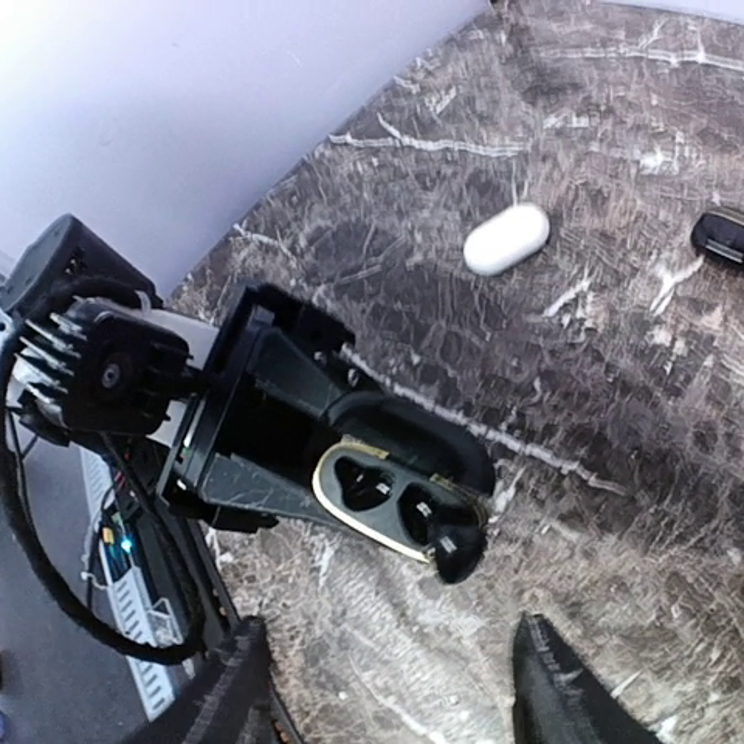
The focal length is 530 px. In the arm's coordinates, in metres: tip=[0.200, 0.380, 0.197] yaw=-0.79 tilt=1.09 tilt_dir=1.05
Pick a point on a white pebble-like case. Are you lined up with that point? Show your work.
White pebble-like case: at (502, 241)
Spot straight below the gripper: (565, 656)
Offset right in the picture ~ 0.003 m
Offset up in the picture ~ 0.269 m
Picture right, in the arm's axes = (cos(yaw), sin(yaw)) = (cos(-0.79), sin(-0.79)) = (0.704, -0.710)
Picture up, in the arm's axes = (-sin(yaw), cos(yaw)) = (0.710, 0.704)
Move = offset right * picture right + offset up * picture up = 0.003 * (0.704, -0.710) + 0.269 * (0.710, 0.704) = (0.193, 0.187) m
New position = tip + move = (0.200, 0.380) + (0.193, 0.187) = (0.393, 0.567) m
Length of the move = sqrt(0.193**2 + 0.187**2) = 0.269 m
Lined up (within 0.02 m)? 0.269 >= 0.02, so no
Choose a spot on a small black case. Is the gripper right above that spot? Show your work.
Small black case: at (730, 236)
Spot straight below the gripper: (565, 656)
Offset right in the picture ~ 0.148 m
Offset up in the picture ~ 0.209 m
Picture right, in the arm's axes = (cos(yaw), sin(yaw)) = (cos(-0.79), sin(-0.79)) = (0.704, -0.710)
Picture up, in the arm's axes = (-sin(yaw), cos(yaw)) = (0.710, 0.704)
Move = offset right * picture right + offset up * picture up = 0.148 * (0.704, -0.710) + 0.209 * (0.710, 0.704) = (0.253, 0.042) m
New position = tip + move = (0.200, 0.380) + (0.253, 0.042) = (0.453, 0.422) m
Length of the move = sqrt(0.253**2 + 0.042**2) = 0.256 m
Lined up (within 0.02 m)? 0.256 >= 0.02, so no
